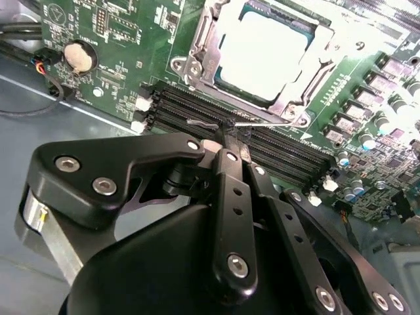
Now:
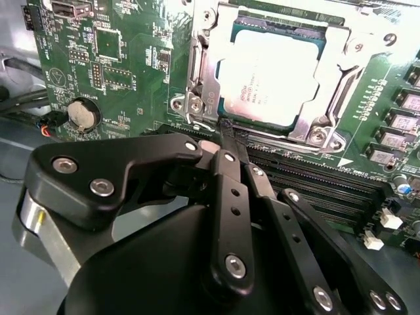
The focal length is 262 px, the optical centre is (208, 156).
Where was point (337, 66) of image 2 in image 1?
[318, 59]
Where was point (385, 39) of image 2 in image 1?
[356, 44]
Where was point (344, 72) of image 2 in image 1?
[322, 64]
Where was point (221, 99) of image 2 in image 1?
[219, 68]
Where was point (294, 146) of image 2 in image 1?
[270, 118]
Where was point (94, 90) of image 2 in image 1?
[96, 35]
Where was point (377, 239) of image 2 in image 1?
[317, 198]
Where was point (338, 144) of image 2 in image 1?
[305, 121]
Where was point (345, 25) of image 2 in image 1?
[331, 27]
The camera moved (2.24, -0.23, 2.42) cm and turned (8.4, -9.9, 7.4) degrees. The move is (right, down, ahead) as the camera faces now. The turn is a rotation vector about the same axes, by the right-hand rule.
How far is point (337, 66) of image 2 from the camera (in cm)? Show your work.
In image 1: (318, 59)
Lens distortion: small
With the camera's turn undone = (318, 59) rotated by (-8.4, 9.9, -7.4) degrees = (357, 78)
Parallax in x = 357 - 337 = 20 px
Pixels from centre = 357 - 208 = 149 px
Depth = (focal length × move right - pixels from centre × move ahead) / parallax = (262 × 2.24 - 149 × 2.42) / 20 = (586.88 - 360.58) / 20 = 226.3 / 20 = 11.3 cm
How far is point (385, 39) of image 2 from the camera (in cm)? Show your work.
In image 1: (356, 44)
Lens distortion: small
With the camera's turn undone = (356, 44) rotated by (-8.4, 9.9, -7.4) degrees = (396, 55)
Parallax in y = 55 - 39 = 16 px
Pixels from centre = 55 - 156 = -101 px
Depth = (focal length × move down - pixels from centre × move ahead) / parallax = (262 × (-0.23) - (-101) × 2.42) / 16 = (-60.26 - (-244.42)) / 16 = 184.16 / 16 = 11.5 cm
